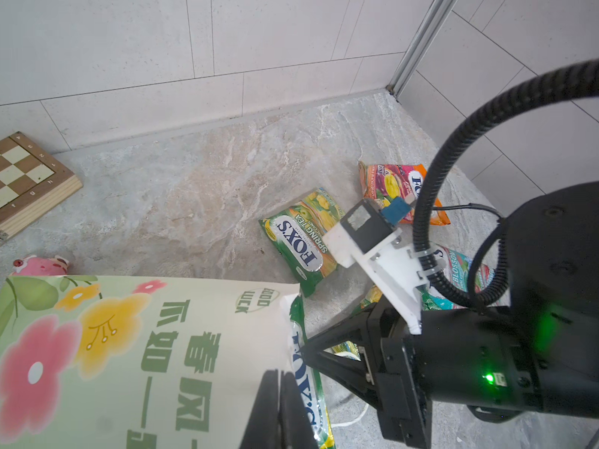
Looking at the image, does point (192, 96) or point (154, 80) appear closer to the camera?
point (154, 80)

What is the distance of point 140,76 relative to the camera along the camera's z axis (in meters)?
0.402

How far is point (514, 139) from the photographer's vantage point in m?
0.598

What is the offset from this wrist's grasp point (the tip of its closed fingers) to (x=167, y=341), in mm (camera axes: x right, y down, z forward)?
(-60, 2, 34)

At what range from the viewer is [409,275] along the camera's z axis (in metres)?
0.190

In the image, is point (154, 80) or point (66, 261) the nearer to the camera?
point (66, 261)

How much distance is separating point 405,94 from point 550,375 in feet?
2.499

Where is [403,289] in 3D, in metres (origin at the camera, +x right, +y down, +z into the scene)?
(0.074, 0.045, 0.189)

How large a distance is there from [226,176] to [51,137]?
0.952 feet

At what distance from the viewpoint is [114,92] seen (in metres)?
0.395

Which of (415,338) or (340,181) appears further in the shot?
(340,181)

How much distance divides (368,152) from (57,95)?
0.560 m

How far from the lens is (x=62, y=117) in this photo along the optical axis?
14.83 inches

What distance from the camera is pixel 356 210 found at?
190 mm

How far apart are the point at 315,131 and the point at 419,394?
50.2 cm

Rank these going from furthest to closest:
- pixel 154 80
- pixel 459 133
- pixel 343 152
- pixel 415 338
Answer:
pixel 343 152, pixel 154 80, pixel 415 338, pixel 459 133

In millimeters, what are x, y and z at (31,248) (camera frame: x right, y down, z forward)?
(-367, 29, 306)

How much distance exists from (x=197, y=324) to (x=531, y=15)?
29.38 inches

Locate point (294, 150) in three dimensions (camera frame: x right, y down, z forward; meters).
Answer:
(-0.015, -0.140, 0.526)

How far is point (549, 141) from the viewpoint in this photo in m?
0.557

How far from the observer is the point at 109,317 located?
0.444 ft

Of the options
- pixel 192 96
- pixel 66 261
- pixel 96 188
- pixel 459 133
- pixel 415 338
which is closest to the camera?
pixel 459 133

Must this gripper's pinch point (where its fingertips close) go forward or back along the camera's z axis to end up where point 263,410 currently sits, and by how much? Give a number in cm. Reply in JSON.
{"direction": "back", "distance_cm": 2.1}

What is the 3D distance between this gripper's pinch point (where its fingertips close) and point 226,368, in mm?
36

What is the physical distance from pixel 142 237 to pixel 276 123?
34.8 centimetres

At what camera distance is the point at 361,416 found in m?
0.316

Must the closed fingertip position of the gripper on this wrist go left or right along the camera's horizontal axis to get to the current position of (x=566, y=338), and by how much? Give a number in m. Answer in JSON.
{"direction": "right", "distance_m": 0.113}
